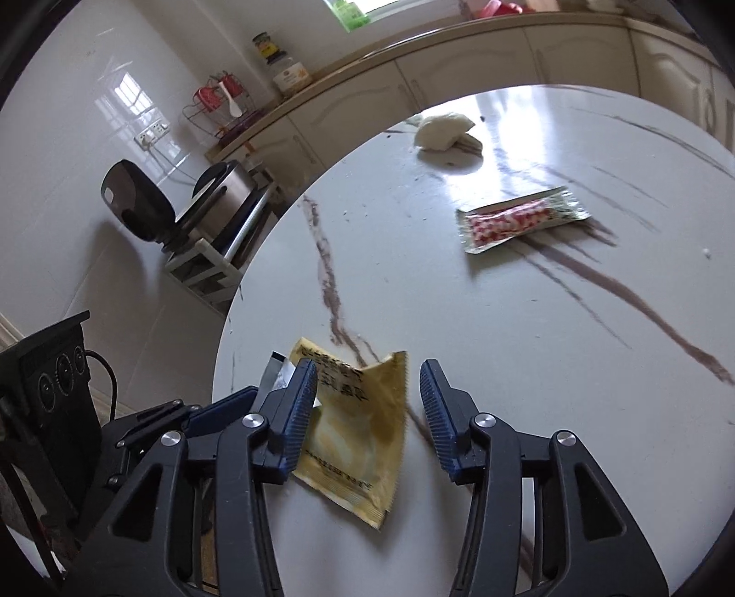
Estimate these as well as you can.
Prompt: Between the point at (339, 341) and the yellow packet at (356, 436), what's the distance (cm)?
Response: About 5.7 cm.

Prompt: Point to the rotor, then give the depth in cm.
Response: Can't see any rotor.

